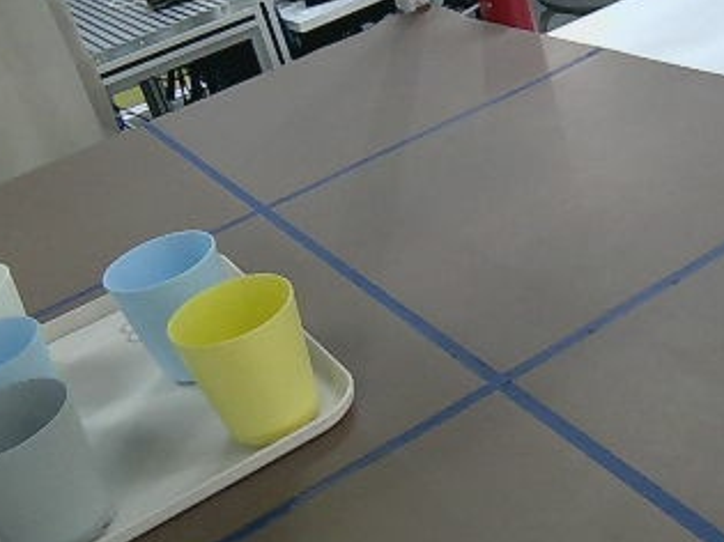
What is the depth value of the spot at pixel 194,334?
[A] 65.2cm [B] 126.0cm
[A] 65.2cm
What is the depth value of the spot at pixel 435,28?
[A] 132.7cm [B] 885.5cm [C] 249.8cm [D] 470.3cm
[A] 132.7cm
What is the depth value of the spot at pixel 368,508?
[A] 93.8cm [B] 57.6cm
[B] 57.6cm
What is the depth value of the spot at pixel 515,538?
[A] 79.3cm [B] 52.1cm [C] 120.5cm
[B] 52.1cm
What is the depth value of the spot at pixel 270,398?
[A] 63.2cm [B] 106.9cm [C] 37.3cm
[A] 63.2cm
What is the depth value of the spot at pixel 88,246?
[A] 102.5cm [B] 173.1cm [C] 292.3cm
[A] 102.5cm
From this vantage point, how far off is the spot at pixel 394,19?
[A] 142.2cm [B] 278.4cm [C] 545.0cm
[A] 142.2cm
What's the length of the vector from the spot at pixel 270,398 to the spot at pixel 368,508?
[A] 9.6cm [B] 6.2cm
[A] 9.6cm
